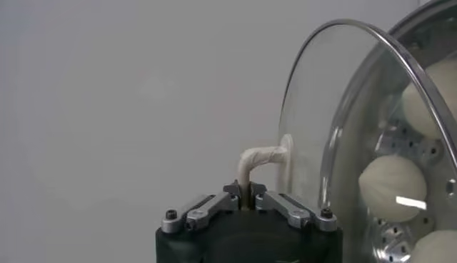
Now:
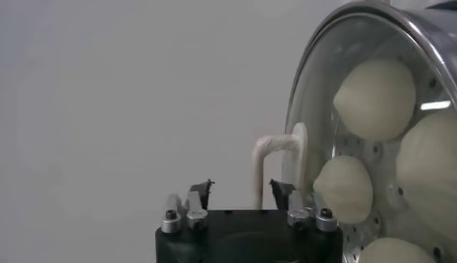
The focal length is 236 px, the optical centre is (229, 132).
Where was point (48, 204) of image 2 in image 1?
[71, 168]
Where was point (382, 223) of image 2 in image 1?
[434, 223]
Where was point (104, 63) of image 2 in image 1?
[150, 42]
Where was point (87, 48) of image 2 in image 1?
[137, 25]
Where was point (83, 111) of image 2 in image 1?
[122, 84]
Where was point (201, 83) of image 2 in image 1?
[239, 76]
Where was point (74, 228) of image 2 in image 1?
[92, 197]
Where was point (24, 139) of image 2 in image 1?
[61, 101]
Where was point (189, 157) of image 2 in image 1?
[216, 146]
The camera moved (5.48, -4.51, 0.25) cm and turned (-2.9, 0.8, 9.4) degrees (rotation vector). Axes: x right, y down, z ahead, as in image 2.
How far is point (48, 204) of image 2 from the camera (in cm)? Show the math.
Match in image 1: (71, 168)
Lens distortion: small
With the camera's turn undone = (71, 168) rotated by (2.9, -0.8, -9.4) degrees = (75, 182)
Shift in x = 75 - 48 = 27 px
Pixels from centre = 75 - 229 = -154 px
Depth = (focal length * move right - pixels from centre * move ahead) / shift = (236 * 5.48 - (-154) * 0.25) / 27 = (1293.28 - (-38.5)) / 27 = 1331.78 / 27 = 49.3 cm
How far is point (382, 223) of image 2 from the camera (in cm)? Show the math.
Match in image 1: (434, 223)
Lens distortion: small
With the camera's turn undone = (434, 223) rotated by (2.9, -0.8, -9.4) degrees = (436, 175)
Shift in x = 436 - 382 = 54 px
Pixels from centre = 436 - 229 = 207 px
Depth = (focal length * move right - pixels from centre * move ahead) / shift = (236 * 5.48 - 207 * 0.25) / 54 = (1293.28 - 51.75) / 54 = 1241.53 / 54 = 23.0 cm
